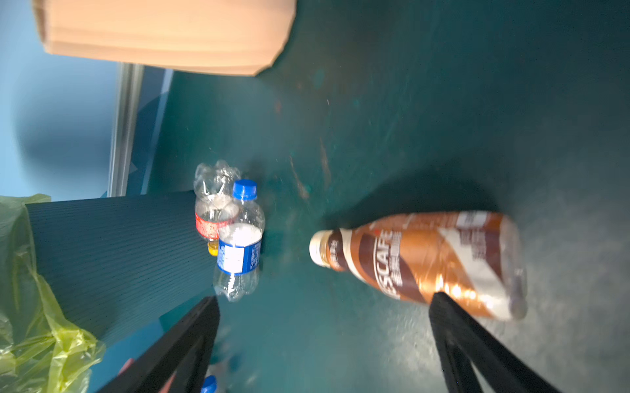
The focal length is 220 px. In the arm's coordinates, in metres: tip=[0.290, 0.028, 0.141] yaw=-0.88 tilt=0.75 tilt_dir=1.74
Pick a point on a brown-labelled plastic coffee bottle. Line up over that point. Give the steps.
Brown-labelled plastic coffee bottle: pixel (426, 262)
Going straight down, the gripper lands at: (384, 245)
Error right in the picture: about 0.028 m
Error up in the picture: about -0.001 m
Picture right, in the arm's axes = (cos(yaw), sin(yaw)) = (cos(-0.88), sin(-0.88)) = (0.637, -0.771)
Picture up, in the arm's axes = (-sin(yaw), cos(yaw)) = (0.771, 0.637)
Move = error right * picture right + error up * picture up = 0.028 * (0.637, -0.771) + (-0.001) * (0.771, 0.637) = (0.017, -0.022) m
New position = tip + move = (0.290, 0.028) + (0.017, -0.022) = (0.307, 0.006) m
Distance to move = sqrt(0.017^2 + (-0.022)^2) = 0.028 m
Lined up before the move (within 0.02 m)? 0.028 >= 0.02, so no
